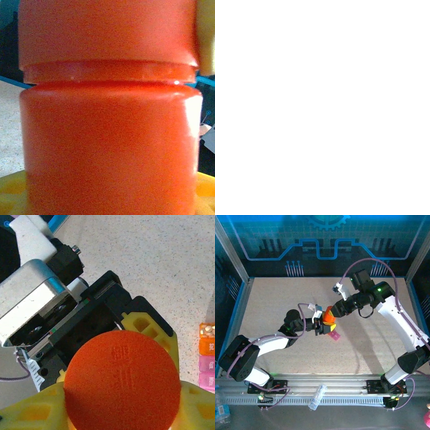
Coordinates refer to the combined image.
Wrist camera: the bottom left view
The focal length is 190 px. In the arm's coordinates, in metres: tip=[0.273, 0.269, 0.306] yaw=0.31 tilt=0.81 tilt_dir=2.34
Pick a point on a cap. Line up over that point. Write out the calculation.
Cap: at (121, 392)
Where the gripper would land: (123, 394)
Gap right in the picture ≈ 0.007 m
Gap up in the picture ≈ 0.003 m
Picture right, in the arm's axes = (cos(yaw), sin(yaw)) = (cos(0.31), sin(0.31)) = (0.952, 0.305)
Picture up, in the arm's axes = (-sin(yaw), cos(yaw)) = (-0.305, 0.952)
Move = gap right × picture right + gap up × picture up = 0.007 × (0.952, 0.305) + 0.003 × (-0.305, 0.952) = (0.006, 0.005) m
Goal = tip + move = (0.273, 0.269) + (0.006, 0.005) = (0.279, 0.274) m
Length of the move = √(0.006² + 0.005²) = 0.008 m
Lined up before the move (within 0.02 m)? 0.008 < 0.02, so yes
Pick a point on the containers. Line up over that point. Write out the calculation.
Containers: at (211, 358)
Where the gripper would land: (123, 394)
Gap right in the picture ≈ 0.037 m
Gap up in the picture ≈ 0.029 m
Picture right, in the arm's axes = (cos(yaw), sin(yaw)) = (cos(0.31), sin(0.31)) = (0.952, 0.305)
Picture up, in the arm's axes = (-sin(yaw), cos(yaw)) = (-0.305, 0.952)
Move = gap right × picture right + gap up × picture up = 0.037 × (0.952, 0.305) + 0.029 × (-0.305, 0.952) = (0.026, 0.039) m
Goal = tip + move = (0.273, 0.269) + (0.026, 0.039) = (0.299, 0.308) m
Length of the move = √(0.026² + 0.039²) = 0.047 m
Lined up before the move (within 0.02 m)? 0.047 ≥ 0.02, so no
